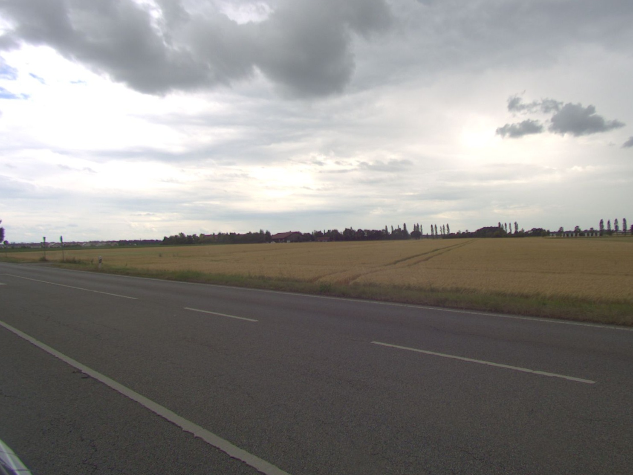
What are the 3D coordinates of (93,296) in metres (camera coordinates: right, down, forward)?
(-7.11, 1.84, 14.05)

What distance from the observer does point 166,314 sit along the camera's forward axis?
998 cm

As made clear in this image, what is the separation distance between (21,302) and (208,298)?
5.22 m

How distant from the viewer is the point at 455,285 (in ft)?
48.7

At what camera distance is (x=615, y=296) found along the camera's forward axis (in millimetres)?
10967

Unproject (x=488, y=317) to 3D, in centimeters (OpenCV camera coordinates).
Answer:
(360, 161, 867)

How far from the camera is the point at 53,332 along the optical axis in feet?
25.9

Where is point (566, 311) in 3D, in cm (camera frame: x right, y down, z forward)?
(519, 148, 852)

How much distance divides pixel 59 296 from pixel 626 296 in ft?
55.2

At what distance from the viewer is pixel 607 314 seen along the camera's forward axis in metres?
7.96

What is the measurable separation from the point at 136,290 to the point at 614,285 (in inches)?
640

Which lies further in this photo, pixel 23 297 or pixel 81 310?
pixel 23 297

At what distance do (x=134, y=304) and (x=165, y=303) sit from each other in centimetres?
83

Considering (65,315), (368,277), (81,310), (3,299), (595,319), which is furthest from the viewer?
(368,277)

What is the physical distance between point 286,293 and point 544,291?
26.3 ft

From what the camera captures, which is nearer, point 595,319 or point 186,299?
point 595,319

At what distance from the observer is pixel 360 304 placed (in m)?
11.1

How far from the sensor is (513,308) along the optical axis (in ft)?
30.1

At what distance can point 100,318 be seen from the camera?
9605 millimetres

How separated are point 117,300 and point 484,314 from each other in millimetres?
10210

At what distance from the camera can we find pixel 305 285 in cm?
1631

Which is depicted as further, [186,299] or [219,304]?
[186,299]

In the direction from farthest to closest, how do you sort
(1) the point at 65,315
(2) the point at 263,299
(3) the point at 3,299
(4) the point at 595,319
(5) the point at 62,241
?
1. (5) the point at 62,241
2. (3) the point at 3,299
3. (2) the point at 263,299
4. (1) the point at 65,315
5. (4) the point at 595,319
